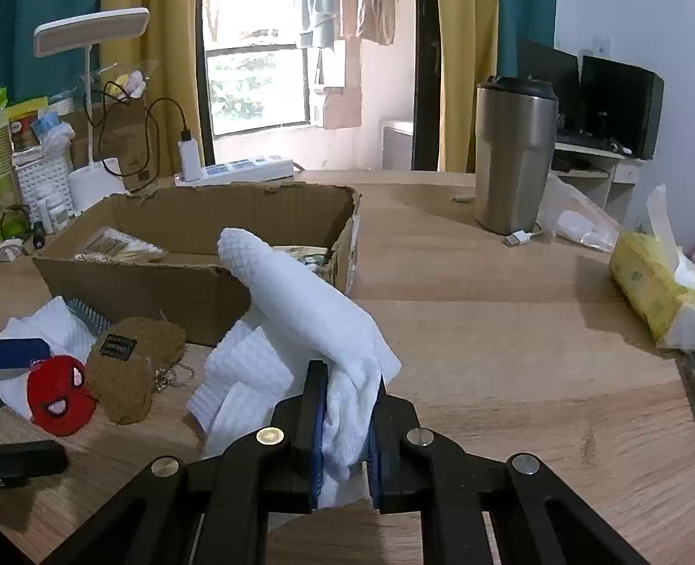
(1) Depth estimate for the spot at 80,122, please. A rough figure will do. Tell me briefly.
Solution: 40 centimetres or so.
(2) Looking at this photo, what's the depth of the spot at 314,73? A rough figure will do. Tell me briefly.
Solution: Somewhere near 216 centimetres.
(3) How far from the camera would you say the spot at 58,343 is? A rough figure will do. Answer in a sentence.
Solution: I'd estimate 17 centimetres.
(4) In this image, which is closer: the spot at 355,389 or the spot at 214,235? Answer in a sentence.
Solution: The spot at 355,389 is the nearer one.
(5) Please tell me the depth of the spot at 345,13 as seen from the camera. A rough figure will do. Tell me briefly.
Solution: Somewhere near 137 centimetres.
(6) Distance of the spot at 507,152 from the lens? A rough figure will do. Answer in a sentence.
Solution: The depth is 29 centimetres.
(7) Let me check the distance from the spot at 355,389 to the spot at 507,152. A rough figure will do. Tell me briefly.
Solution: Somewhere around 30 centimetres.
